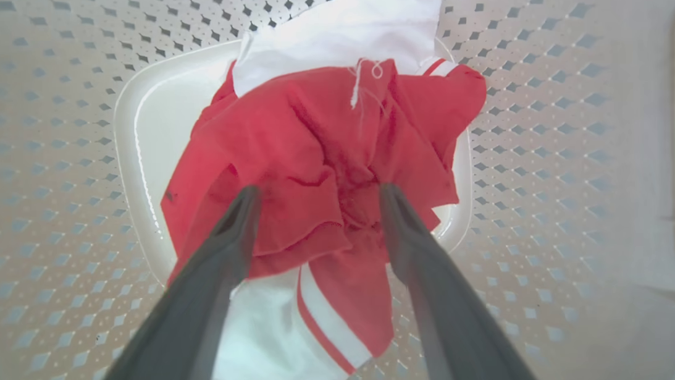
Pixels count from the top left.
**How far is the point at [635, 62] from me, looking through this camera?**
4.8 in

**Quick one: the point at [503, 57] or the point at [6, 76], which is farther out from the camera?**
the point at [503, 57]

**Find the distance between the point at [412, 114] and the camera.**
6.8 in

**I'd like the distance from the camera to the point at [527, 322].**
6.8 in

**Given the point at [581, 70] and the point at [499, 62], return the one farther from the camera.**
the point at [499, 62]

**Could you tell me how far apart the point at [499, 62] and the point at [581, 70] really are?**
2.0 in

